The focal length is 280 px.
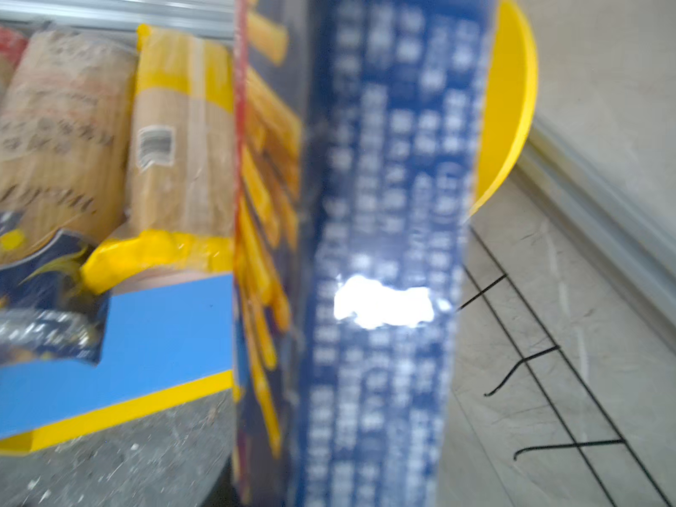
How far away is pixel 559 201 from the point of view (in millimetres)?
256

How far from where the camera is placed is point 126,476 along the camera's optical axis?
39.5 cm

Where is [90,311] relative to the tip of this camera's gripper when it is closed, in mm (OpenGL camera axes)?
(-106, 25, -28)

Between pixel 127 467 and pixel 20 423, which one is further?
pixel 127 467

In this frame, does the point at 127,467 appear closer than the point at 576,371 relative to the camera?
No

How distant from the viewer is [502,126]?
0.228 metres

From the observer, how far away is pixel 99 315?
0.127 meters

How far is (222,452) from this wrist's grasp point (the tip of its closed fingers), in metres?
0.476

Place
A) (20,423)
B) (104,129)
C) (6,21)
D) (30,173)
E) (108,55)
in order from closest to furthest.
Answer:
(30,173) → (104,129) → (108,55) → (6,21) → (20,423)

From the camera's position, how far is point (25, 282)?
0.360 feet

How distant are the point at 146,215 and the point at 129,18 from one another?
0.313 metres

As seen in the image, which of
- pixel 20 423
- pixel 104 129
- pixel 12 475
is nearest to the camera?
pixel 104 129

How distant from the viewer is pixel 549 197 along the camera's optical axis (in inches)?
10.29

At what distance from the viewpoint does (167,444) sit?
0.430 metres

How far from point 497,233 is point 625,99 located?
140mm

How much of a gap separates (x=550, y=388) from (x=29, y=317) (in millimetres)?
428

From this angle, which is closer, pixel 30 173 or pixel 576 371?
pixel 30 173

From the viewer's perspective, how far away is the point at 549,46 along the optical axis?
267 millimetres

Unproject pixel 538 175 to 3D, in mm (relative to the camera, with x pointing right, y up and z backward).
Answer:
(171, 63, -265)

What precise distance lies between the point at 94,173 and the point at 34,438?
473mm

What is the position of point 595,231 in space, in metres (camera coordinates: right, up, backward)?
(0.196, 0.015, -0.240)

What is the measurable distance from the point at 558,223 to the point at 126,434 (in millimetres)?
631

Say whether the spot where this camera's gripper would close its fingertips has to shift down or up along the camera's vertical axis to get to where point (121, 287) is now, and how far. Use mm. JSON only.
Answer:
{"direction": "up", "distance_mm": 31}

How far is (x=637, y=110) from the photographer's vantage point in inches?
9.21

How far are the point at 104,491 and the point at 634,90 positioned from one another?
72.1 cm

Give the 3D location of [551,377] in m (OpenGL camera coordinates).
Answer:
(0.221, -0.122, -0.322)

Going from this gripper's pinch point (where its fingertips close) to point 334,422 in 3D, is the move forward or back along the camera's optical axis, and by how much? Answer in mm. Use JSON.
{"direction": "back", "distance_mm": 48}
